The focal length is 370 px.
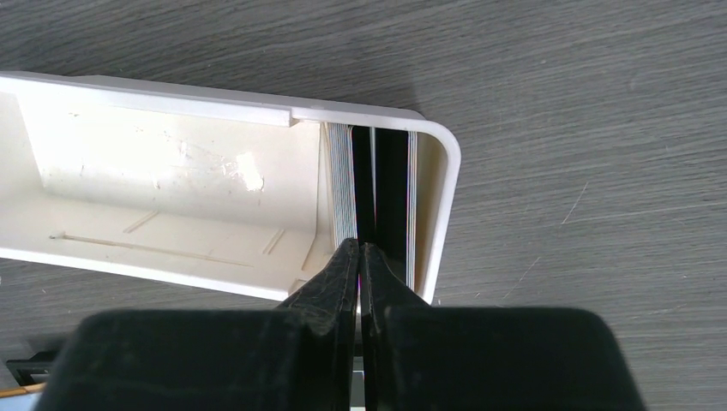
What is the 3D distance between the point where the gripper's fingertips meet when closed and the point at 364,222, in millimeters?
17

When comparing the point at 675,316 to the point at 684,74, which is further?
the point at 675,316

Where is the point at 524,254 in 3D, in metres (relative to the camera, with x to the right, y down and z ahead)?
(0.098, 0.029, 0.228)

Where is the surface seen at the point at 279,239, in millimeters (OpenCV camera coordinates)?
(-52, 20, 224)

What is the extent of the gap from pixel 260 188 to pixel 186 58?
0.083 metres

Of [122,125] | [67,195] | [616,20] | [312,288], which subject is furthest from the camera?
[67,195]

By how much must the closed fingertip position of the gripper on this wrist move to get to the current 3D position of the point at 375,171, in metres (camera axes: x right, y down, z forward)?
(0.007, -0.031, 0.004)

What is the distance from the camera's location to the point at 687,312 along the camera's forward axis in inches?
9.05

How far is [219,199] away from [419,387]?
0.225 m

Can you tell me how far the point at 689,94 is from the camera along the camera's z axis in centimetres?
18.2

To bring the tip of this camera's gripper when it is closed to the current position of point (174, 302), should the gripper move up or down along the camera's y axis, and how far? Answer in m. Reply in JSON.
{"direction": "down", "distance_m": 0.056}

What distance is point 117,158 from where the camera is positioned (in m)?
0.232

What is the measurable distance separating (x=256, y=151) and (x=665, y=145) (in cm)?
22.3

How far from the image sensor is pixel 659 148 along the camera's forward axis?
19.4cm

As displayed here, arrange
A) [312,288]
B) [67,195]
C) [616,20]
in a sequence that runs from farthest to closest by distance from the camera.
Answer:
1. [67,195]
2. [616,20]
3. [312,288]

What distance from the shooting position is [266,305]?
0.270 metres

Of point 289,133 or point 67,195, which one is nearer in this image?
point 289,133

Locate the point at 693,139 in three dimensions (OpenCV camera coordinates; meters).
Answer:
(0.169, -0.035, 0.190)

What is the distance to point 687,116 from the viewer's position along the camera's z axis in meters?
0.186

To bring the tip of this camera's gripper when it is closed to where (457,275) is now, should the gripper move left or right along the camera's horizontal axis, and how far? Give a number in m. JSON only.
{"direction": "right", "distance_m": 0.062}

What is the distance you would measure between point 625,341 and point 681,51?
179 mm

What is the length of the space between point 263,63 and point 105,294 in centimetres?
22.4

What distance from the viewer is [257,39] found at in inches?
7.79

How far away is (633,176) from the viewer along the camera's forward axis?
0.659ft

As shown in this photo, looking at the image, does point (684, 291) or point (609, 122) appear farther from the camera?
point (684, 291)

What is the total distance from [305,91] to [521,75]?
11.4 centimetres

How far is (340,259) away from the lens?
11.9 cm
